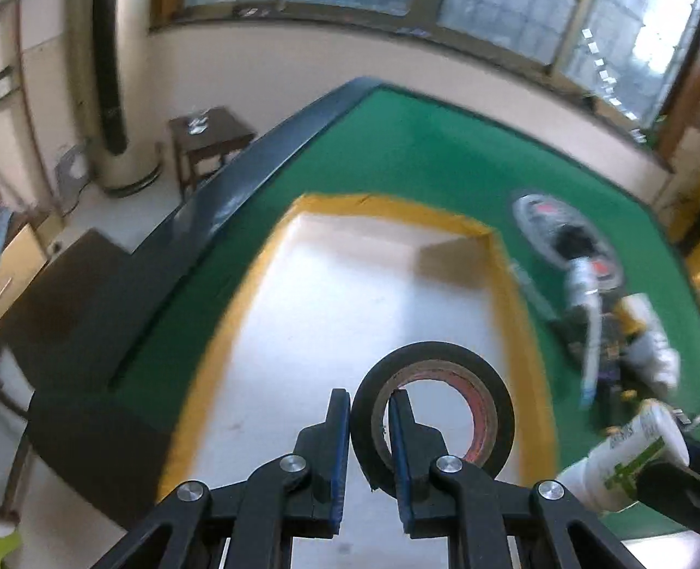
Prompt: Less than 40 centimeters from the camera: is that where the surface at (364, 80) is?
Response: No.

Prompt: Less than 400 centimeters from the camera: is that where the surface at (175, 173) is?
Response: Yes.

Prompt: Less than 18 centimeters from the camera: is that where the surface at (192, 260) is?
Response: No.

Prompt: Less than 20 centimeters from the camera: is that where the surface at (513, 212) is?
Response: No.

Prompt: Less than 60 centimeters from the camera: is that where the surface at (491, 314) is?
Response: Yes.

